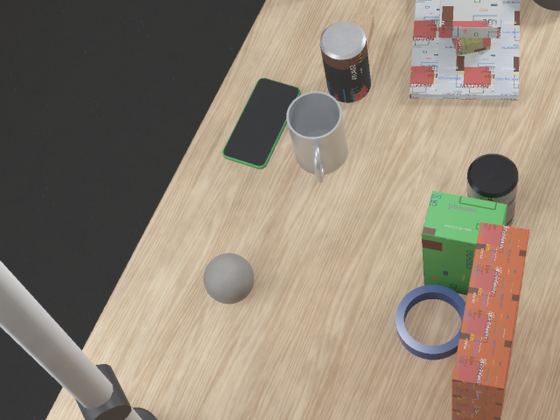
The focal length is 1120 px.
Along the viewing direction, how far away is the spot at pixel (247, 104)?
169 centimeters
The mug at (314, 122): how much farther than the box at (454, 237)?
27 centimeters
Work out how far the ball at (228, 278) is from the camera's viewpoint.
150 centimeters
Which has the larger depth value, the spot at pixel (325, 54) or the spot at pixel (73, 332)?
the spot at pixel (73, 332)
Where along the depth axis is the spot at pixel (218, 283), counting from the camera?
150 centimeters
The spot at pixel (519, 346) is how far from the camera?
147 centimeters
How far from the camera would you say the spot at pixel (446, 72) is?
167 centimeters
